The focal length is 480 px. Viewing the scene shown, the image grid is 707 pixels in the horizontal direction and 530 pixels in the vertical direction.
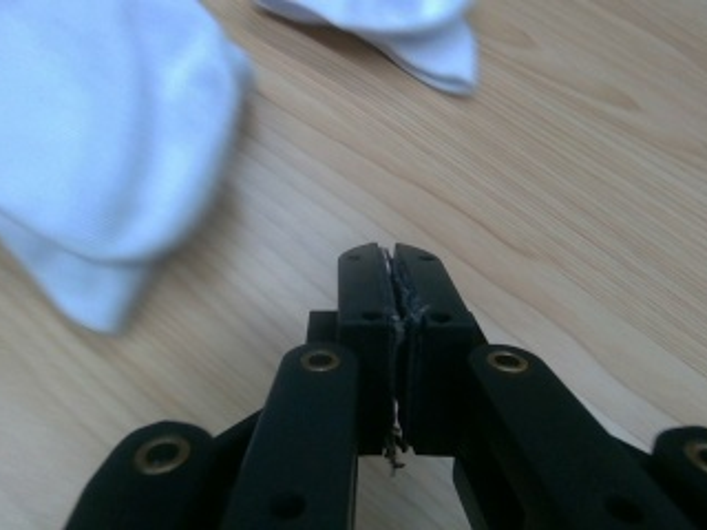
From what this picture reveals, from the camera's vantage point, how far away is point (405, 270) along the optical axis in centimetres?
9.4

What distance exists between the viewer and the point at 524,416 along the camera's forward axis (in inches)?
2.41

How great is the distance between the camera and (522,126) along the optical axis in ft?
0.597

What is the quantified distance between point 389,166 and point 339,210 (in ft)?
0.085

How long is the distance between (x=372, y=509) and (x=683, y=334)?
11.3cm

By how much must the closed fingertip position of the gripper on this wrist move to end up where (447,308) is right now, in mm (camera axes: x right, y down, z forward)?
(11, -1, -33)

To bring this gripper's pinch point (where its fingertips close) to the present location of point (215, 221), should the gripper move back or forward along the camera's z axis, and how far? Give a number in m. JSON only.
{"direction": "forward", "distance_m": 0.029}

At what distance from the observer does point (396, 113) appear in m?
0.173

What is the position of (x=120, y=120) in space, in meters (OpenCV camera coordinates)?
(-0.071, -0.044, 0.143)

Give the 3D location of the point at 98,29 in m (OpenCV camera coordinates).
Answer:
(-0.086, -0.079, 0.158)

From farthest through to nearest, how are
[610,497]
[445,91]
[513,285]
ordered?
[445,91] > [513,285] > [610,497]

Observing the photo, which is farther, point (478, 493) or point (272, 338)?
point (272, 338)

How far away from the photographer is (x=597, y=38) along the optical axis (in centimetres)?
21.5

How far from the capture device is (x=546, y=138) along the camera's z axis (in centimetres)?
18.1

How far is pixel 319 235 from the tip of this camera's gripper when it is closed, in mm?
41

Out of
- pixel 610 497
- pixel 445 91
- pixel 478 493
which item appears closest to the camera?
pixel 610 497

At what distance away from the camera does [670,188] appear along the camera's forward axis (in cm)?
18.1

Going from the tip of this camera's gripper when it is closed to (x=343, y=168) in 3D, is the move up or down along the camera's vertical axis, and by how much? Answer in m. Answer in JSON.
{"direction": "up", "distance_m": 0.040}

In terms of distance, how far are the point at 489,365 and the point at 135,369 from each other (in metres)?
0.089

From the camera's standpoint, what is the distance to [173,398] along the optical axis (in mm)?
117

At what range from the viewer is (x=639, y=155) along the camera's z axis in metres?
0.186

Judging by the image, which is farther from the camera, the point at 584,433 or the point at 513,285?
the point at 513,285

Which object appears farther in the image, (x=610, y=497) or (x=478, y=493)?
(x=478, y=493)

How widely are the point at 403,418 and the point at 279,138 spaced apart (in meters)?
0.109

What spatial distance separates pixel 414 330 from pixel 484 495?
1.03 inches

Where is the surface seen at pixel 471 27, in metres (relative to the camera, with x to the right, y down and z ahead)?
(0.050, -0.100, 0.204)

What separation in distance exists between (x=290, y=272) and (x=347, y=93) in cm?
7.5
